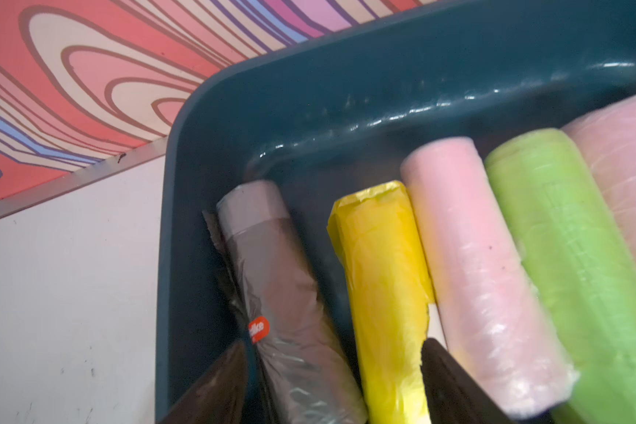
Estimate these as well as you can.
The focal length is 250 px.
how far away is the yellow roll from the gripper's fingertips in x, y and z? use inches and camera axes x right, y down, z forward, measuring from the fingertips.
[0.9, -1.7, 1.7]

